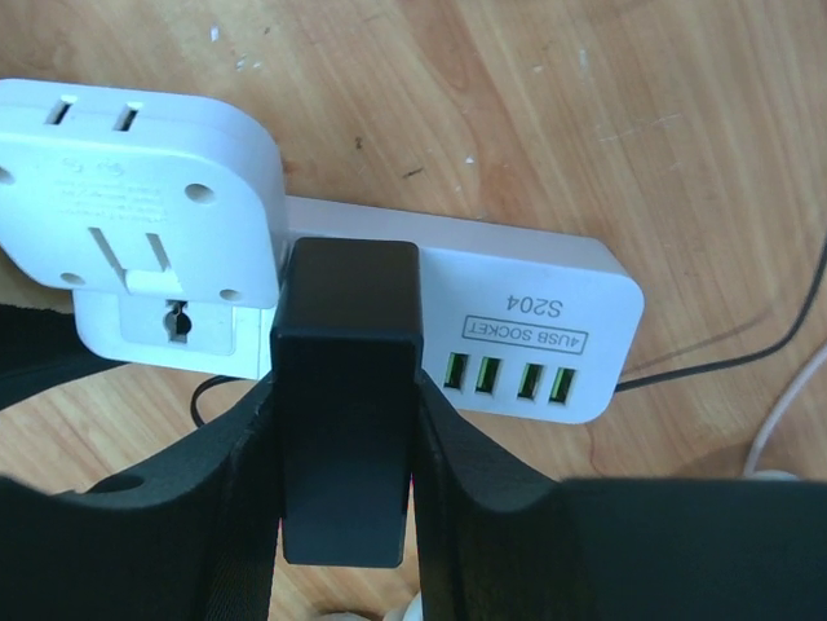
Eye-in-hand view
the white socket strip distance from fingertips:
7.1 centimeters
